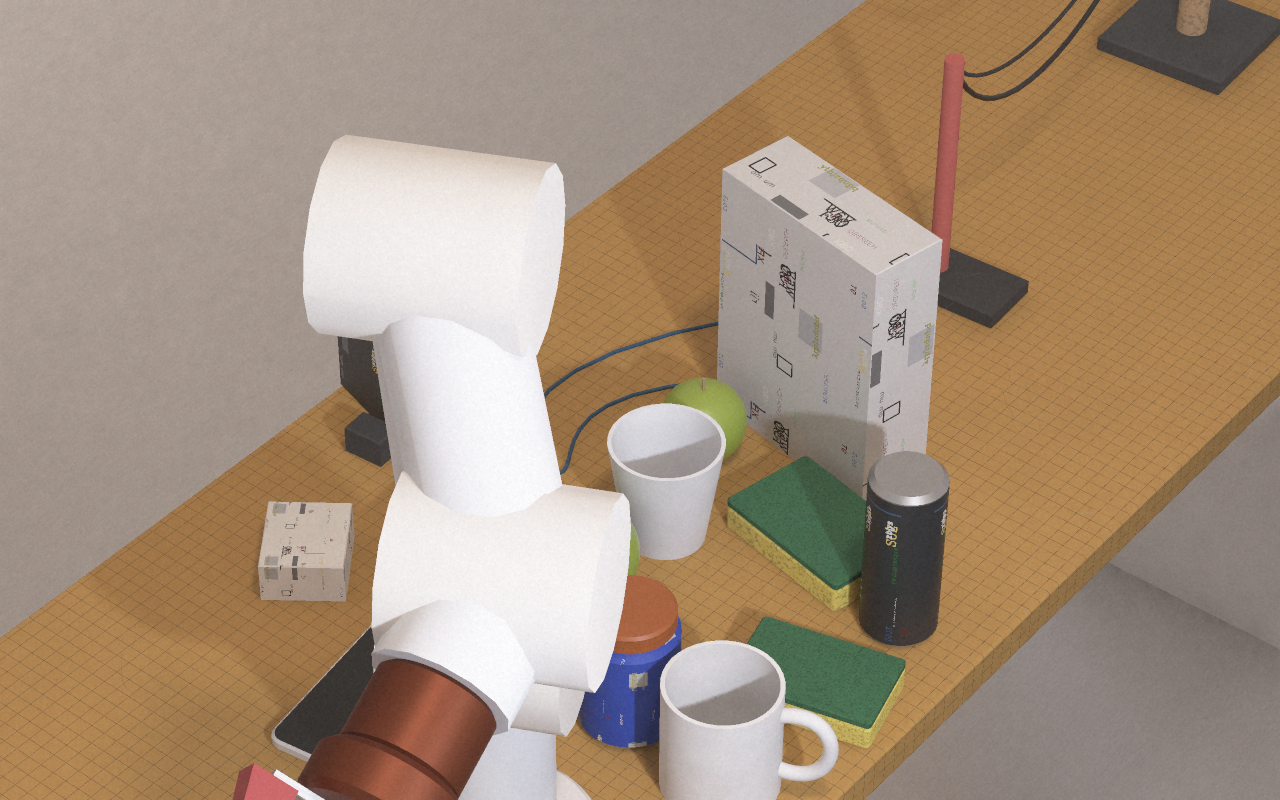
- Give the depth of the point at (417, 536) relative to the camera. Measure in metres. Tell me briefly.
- 1.71 meters.
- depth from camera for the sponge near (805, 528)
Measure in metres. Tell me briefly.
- Maybe 2.35 meters.
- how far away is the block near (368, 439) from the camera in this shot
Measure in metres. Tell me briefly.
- Depth: 2.43 meters.
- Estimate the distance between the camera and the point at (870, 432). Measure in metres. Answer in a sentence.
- I'd estimate 2.36 meters.
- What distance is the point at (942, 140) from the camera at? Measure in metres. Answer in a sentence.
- I'd say 2.51 meters.
